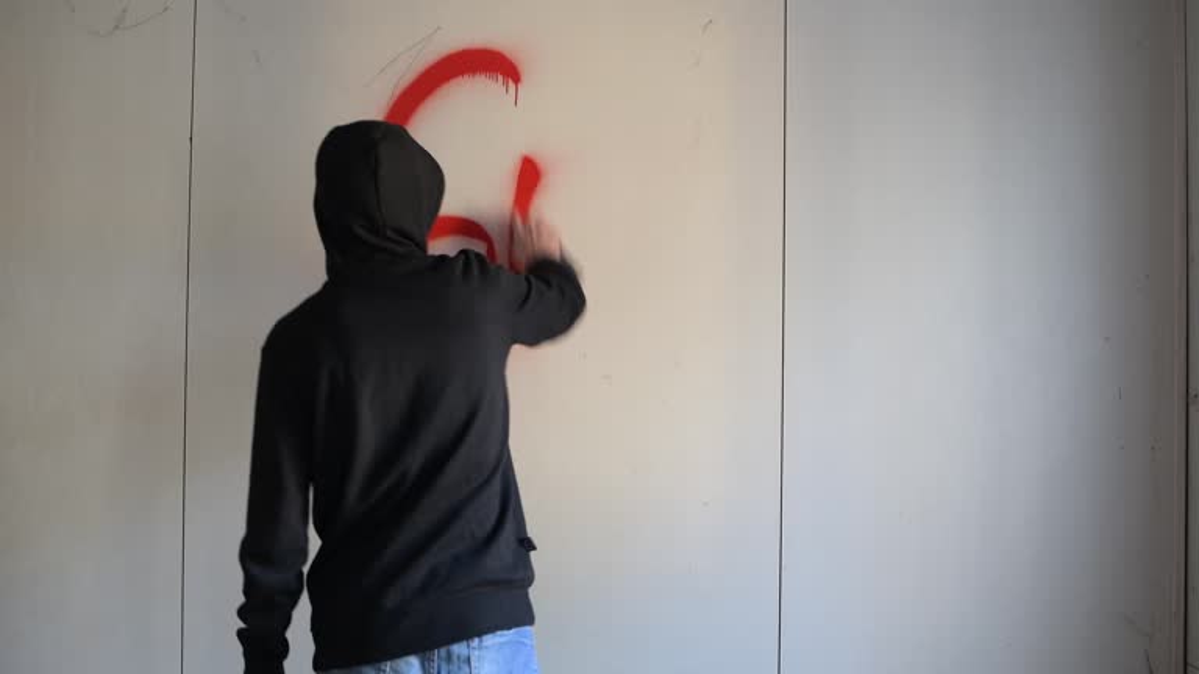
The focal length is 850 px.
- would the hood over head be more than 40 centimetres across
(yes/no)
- no
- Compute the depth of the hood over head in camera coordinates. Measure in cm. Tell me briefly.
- Relative to the camera, the hood over head sits at a depth of 163 centimetres.
